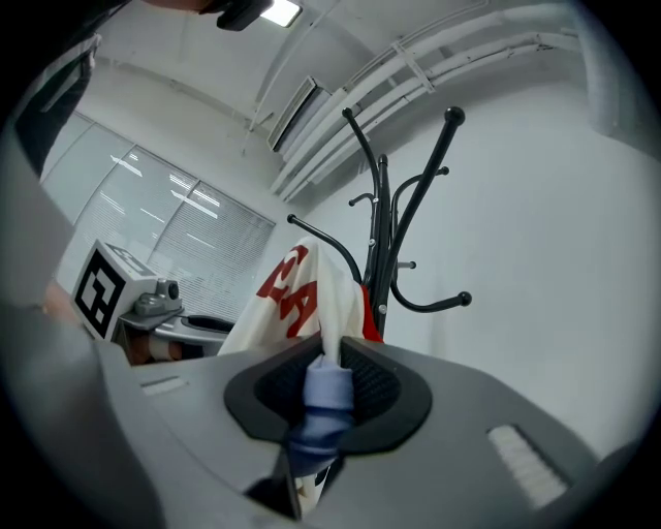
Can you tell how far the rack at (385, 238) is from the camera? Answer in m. 0.24 m
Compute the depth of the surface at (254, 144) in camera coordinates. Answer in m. 1.82 m
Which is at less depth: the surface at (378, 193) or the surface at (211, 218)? the surface at (378, 193)
